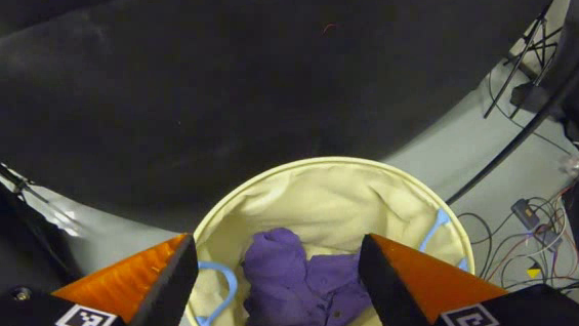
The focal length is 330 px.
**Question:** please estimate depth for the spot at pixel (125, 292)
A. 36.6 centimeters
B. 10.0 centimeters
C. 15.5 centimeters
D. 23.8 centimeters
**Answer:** B. 10.0 centimeters

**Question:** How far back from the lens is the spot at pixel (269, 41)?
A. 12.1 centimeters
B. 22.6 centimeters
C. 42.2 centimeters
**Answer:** C. 42.2 centimeters

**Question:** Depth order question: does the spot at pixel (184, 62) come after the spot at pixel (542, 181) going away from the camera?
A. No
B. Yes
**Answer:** A. No

